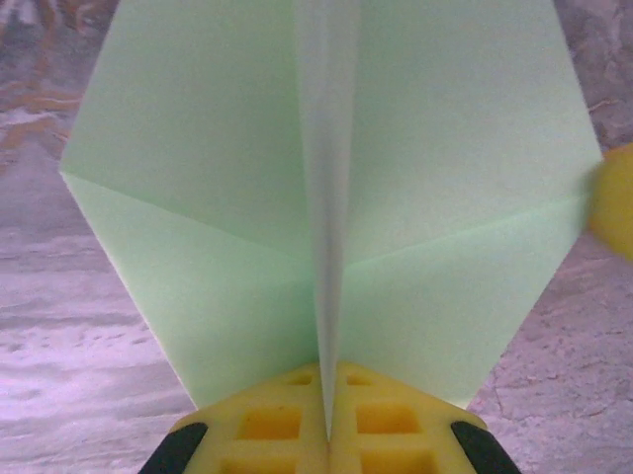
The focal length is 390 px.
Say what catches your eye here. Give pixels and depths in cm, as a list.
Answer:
- green paper [198, 148]: 8.3 cm

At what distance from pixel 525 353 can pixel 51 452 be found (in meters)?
0.130

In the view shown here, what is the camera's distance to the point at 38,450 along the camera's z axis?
0.096m

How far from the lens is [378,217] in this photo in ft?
0.274

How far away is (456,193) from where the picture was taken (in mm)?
86

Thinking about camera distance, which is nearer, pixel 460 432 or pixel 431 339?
pixel 460 432

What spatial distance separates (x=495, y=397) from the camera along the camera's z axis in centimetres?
11.3

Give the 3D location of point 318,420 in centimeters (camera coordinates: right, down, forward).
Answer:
(0.0, 3.0, 6.4)

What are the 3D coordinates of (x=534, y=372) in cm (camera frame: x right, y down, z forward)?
(6.3, 4.0, 11.4)

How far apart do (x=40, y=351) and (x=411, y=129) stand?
101mm

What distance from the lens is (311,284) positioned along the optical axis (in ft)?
0.296

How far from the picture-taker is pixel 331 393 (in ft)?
0.239

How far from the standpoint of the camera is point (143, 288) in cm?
8.9

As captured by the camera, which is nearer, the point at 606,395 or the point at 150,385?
the point at 150,385

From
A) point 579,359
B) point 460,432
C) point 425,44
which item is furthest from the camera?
point 579,359

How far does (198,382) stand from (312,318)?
1.31 inches

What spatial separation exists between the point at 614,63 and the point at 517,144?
4.7 cm

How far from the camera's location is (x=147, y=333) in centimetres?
9.6
